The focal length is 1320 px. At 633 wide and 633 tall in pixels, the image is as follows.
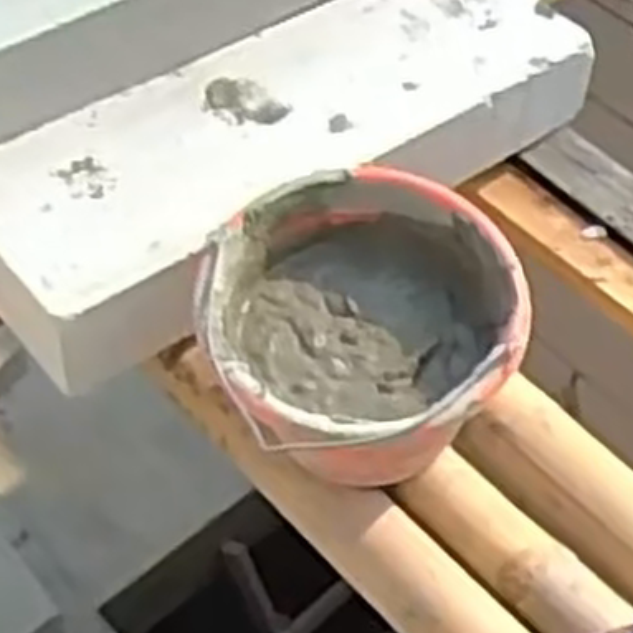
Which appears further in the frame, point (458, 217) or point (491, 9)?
point (491, 9)

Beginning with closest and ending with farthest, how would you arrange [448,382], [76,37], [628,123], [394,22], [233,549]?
[448,382] < [76,37] < [394,22] < [628,123] < [233,549]

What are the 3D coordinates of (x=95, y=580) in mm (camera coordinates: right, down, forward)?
(-430, 516, 2658)

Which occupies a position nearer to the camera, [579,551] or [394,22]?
[579,551]

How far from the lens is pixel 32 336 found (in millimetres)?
1079

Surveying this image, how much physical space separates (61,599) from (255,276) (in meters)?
1.661

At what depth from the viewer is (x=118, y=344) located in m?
1.040

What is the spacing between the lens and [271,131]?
3.714ft

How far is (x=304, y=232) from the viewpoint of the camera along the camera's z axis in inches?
41.25

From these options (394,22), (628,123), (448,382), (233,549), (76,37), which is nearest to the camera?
(448,382)

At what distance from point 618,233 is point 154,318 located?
1.494 ft

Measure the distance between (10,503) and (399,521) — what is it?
182.8cm

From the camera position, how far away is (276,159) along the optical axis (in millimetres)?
1114

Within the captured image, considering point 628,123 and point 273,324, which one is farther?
point 628,123

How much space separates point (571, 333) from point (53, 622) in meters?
1.103

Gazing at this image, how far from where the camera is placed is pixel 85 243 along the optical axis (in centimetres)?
103.9

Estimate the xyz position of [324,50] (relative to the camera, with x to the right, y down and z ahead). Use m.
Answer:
(0.007, -0.240, 1.180)

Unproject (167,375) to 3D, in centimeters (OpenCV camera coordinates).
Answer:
(-12.5, 5.0, 113.9)

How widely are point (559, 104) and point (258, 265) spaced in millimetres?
373

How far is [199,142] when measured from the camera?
1.124 metres

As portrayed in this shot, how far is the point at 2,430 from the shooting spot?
289.2cm

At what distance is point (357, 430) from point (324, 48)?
0.423m

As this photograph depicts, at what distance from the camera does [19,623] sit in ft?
8.168
